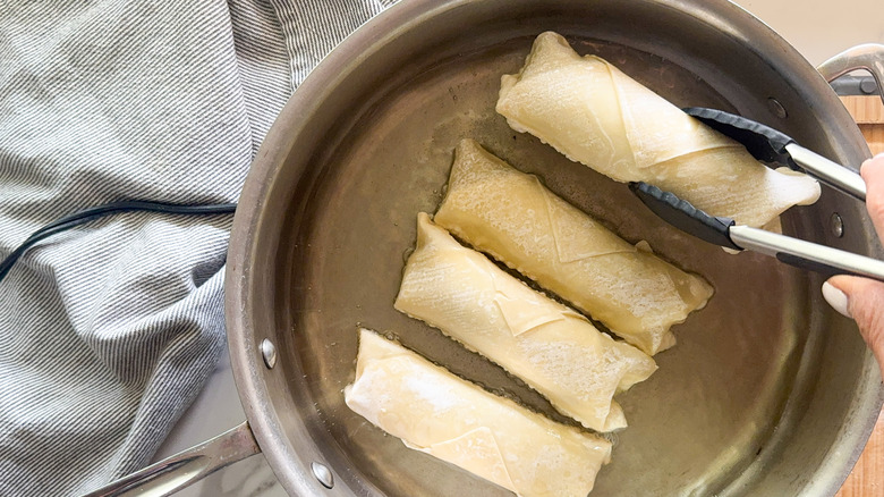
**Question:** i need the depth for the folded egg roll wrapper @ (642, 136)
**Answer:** 28 centimetres

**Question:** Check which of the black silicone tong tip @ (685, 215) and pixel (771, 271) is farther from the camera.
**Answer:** Pixel (771, 271)

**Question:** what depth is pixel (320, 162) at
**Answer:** 31 centimetres

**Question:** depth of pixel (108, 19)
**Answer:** 31 centimetres

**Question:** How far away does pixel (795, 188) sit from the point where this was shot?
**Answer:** 28 centimetres

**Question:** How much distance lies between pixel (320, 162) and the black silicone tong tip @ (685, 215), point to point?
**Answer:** 14 centimetres

